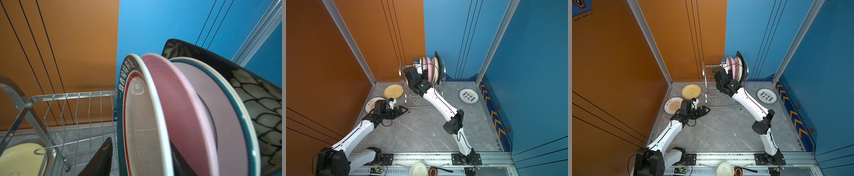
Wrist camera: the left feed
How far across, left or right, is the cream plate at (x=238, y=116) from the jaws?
Probably 87 mm right.
